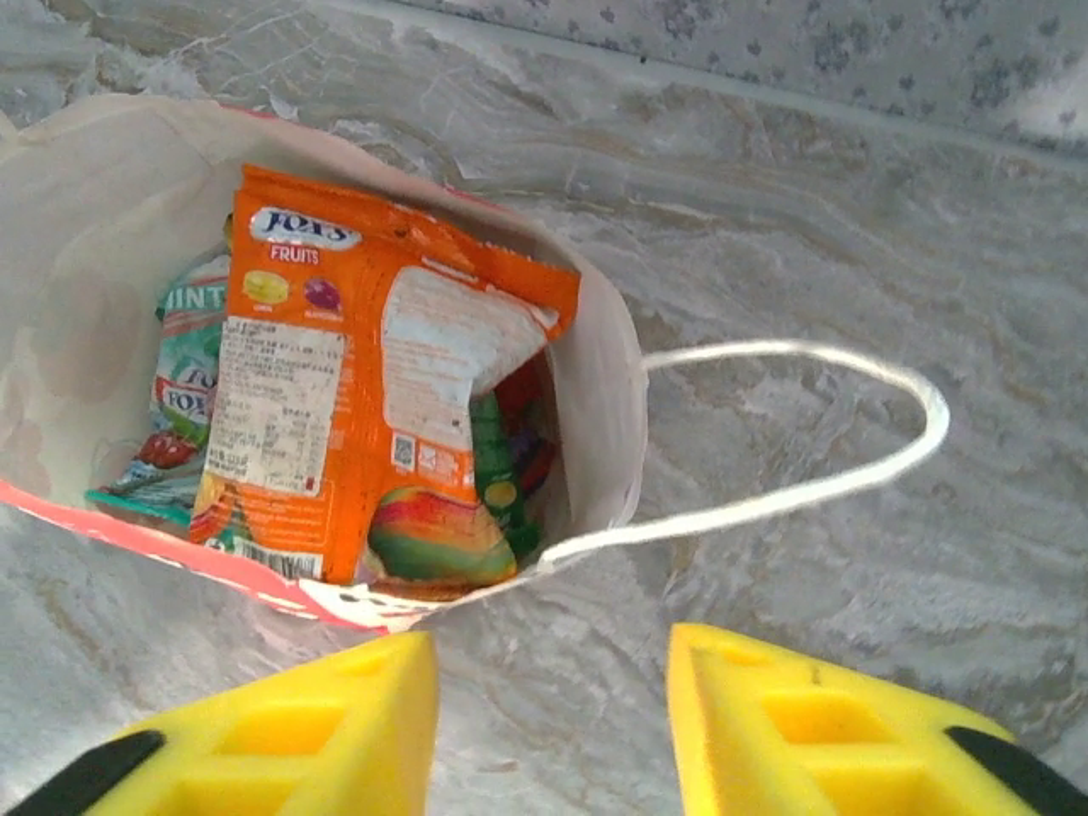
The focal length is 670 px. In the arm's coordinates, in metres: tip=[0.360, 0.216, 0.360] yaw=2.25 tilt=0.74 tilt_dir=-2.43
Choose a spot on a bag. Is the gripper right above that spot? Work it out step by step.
Bag: pixel (599, 393)
Going straight down, the gripper lands at: (570, 623)
Gap right in the image ~ 0.014 m
Gap up in the image ~ 0.081 m
Image right, in the arm's axes = (cos(yaw), sin(yaw)) = (cos(2.25), sin(2.25)) = (-0.628, 0.778)
Image up, in the arm's axes = (-sin(yaw), cos(yaw)) = (-0.778, -0.628)
Move = gap right * image right + gap up * image up = 0.014 * (-0.628, 0.778) + 0.081 * (-0.778, -0.628) = (-0.072, -0.040) m
New position = tip + move = (0.360, 0.216) + (-0.072, -0.040) = (0.288, 0.176) m
Length of the move = sqrt((-0.072)**2 + (-0.040)**2) = 0.082 m
Lined up (within 0.02 m)? 0.082 >= 0.02, so no
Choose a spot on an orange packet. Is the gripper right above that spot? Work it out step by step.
Orange packet: pixel (359, 408)
Going straight down, the gripper lands at: (570, 623)
Gap right in the image ~ -0.071 m
Gap up in the image ~ 0.077 m
Image right, in the arm's axes = (cos(yaw), sin(yaw)) = (cos(2.25), sin(2.25)) = (-0.628, 0.778)
Image up, in the arm's axes = (-sin(yaw), cos(yaw)) = (-0.778, -0.628)
Move = gap right * image right + gap up * image up = -0.071 * (-0.628, 0.778) + 0.077 * (-0.778, -0.628) = (-0.015, -0.104) m
New position = tip + move = (0.360, 0.216) + (-0.015, -0.104) = (0.345, 0.112) m
Length of the move = sqrt((-0.015)**2 + (-0.104)**2) = 0.105 m
Lined up (within 0.02 m)? 0.105 >= 0.02, so no
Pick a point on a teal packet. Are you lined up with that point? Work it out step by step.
Teal packet: pixel (182, 364)
Going straight down, the gripper lands at: (570, 623)
Gap right in the image ~ -0.165 m
Gap up in the image ~ 0.113 m
Image right, in the arm's axes = (cos(yaw), sin(yaw)) = (cos(2.25), sin(2.25)) = (-0.628, 0.778)
Image up, in the arm's axes = (-sin(yaw), cos(yaw)) = (-0.778, -0.628)
Move = gap right * image right + gap up * image up = -0.165 * (-0.628, 0.778) + 0.113 * (-0.778, -0.628) = (0.016, -0.199) m
New position = tip + move = (0.360, 0.216) + (0.016, -0.199) = (0.376, 0.017) m
Length of the move = sqrt(0.016**2 + (-0.199)**2) = 0.200 m
Lined up (within 0.02 m)? 0.200 >= 0.02, so no
